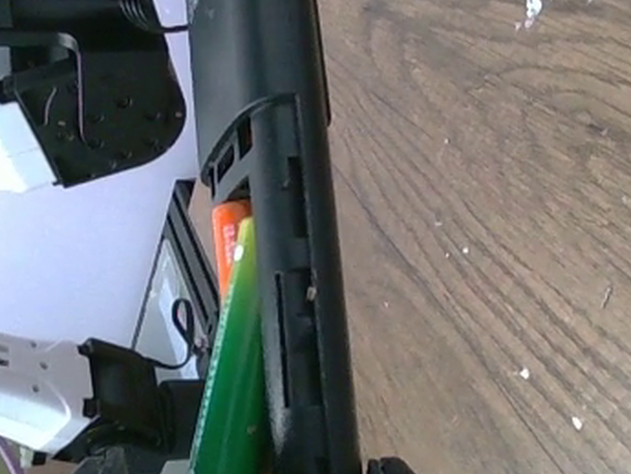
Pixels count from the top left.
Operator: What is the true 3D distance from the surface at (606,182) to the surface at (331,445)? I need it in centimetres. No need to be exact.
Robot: about 24 centimetres
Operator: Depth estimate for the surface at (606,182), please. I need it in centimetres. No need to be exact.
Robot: about 29 centimetres
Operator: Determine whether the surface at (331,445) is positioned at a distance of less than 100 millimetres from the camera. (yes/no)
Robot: yes
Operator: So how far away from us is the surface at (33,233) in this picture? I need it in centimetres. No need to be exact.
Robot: about 76 centimetres
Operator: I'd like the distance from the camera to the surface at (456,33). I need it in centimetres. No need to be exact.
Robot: about 38 centimetres
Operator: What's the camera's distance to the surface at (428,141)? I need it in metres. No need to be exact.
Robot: about 0.39 metres
